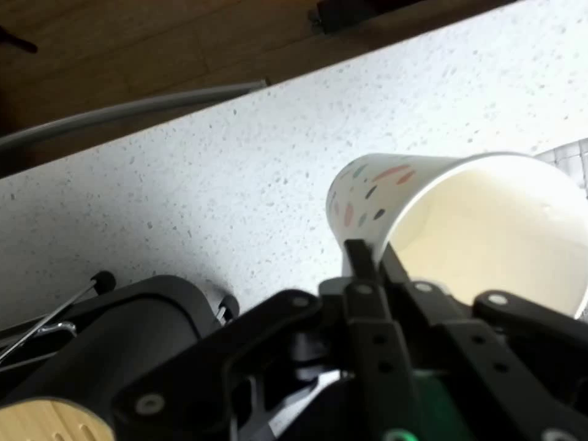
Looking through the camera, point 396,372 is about 3.4 inches away.
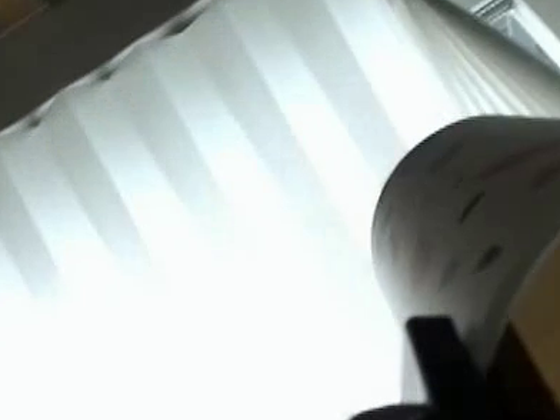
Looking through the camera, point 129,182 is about 32.6 inches away.
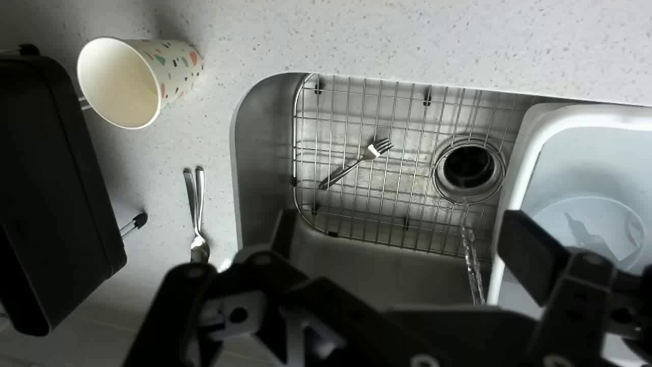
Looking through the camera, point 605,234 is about 19.4 inches away.
